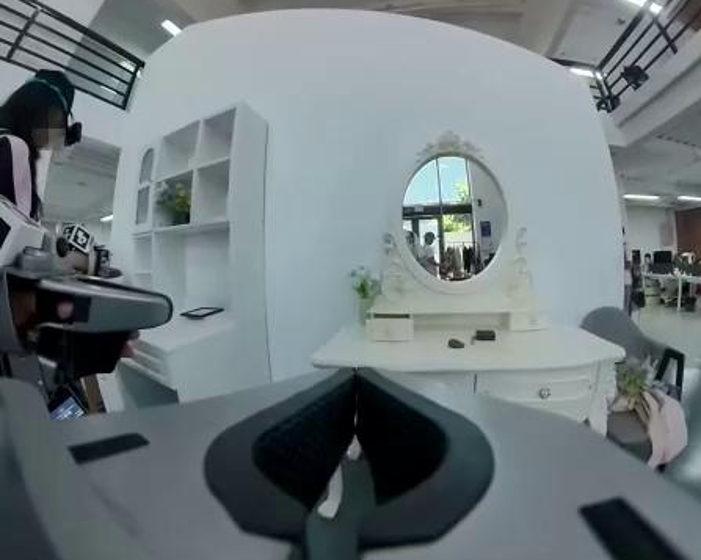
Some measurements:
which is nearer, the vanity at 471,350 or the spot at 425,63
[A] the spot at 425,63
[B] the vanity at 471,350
[B]
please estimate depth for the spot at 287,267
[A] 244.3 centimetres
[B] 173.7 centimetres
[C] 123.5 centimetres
[C]
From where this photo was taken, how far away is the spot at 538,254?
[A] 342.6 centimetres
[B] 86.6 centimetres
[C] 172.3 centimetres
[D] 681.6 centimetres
[B]
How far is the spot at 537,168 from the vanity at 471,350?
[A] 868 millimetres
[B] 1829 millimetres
[A]
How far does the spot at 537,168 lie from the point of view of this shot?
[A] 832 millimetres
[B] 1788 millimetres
[A]
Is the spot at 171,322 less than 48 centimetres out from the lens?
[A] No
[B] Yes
[A]
